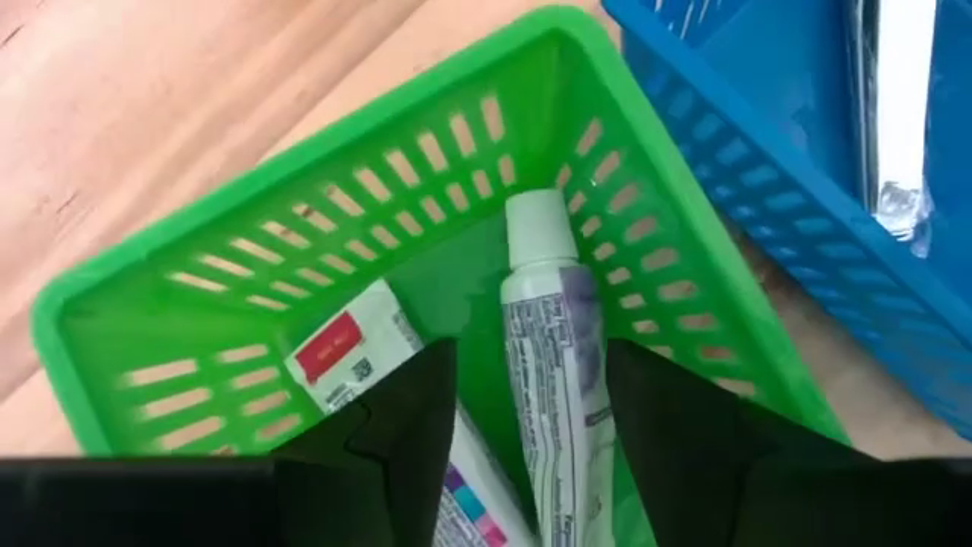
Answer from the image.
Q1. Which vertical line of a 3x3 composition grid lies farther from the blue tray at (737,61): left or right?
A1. left

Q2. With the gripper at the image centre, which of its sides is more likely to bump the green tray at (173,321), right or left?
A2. left

